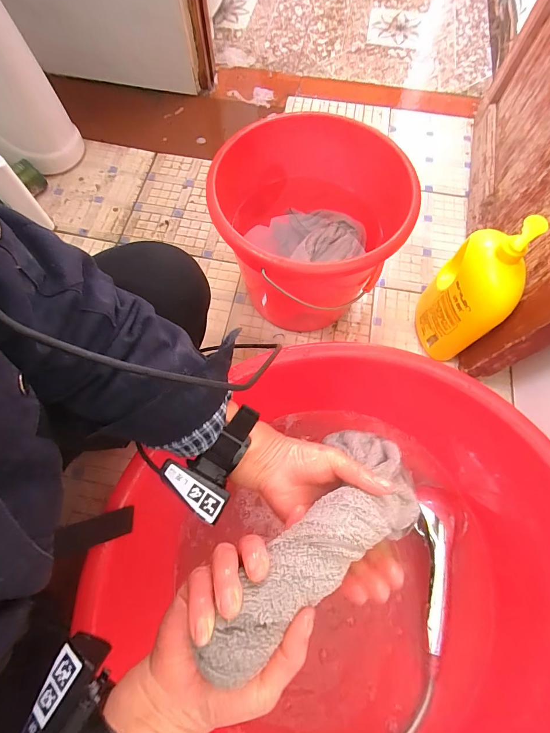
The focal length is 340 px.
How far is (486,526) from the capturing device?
21.24 inches

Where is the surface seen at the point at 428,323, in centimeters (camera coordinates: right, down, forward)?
(29.1, -8.5, 63.3)

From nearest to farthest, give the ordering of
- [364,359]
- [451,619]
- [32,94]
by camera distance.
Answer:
[364,359], [451,619], [32,94]

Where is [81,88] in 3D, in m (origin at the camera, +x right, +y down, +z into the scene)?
(-0.543, -0.788, 0.903)

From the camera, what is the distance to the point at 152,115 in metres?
0.896

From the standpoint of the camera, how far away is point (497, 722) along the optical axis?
1.466 ft

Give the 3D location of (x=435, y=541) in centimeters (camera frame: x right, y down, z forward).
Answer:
(25.3, 27.0, 55.3)

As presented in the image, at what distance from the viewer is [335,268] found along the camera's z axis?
17.07 inches

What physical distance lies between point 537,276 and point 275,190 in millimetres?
456

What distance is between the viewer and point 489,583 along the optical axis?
52.2 cm

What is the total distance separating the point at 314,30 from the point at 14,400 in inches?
58.88

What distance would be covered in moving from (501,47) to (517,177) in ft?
2.430

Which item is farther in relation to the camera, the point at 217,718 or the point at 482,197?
the point at 482,197

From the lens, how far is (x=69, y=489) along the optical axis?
60.1 centimetres

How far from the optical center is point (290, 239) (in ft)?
2.066

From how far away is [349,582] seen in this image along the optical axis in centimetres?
29.0

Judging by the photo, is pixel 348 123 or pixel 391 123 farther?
pixel 391 123

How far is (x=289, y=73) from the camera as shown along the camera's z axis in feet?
3.194

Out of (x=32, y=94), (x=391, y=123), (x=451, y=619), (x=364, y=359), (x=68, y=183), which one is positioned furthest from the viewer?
(x=391, y=123)

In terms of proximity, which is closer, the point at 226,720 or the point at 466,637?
the point at 226,720

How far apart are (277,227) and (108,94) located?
2.467 ft

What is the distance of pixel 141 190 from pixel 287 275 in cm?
58.3

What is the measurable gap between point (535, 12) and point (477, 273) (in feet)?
2.402
